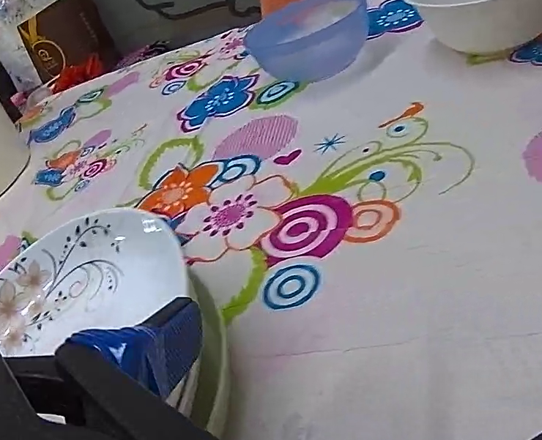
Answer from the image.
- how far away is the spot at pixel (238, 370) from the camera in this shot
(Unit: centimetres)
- Approx. 21.7 cm.
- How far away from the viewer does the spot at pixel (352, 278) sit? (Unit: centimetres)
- Approx. 22.9 cm.
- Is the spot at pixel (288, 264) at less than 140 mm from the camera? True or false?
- False.
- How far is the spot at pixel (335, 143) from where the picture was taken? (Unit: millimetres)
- Approx. 320 mm.
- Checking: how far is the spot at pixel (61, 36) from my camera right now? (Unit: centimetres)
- Approx. 163.1 cm.
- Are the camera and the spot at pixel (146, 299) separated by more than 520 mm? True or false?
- False.
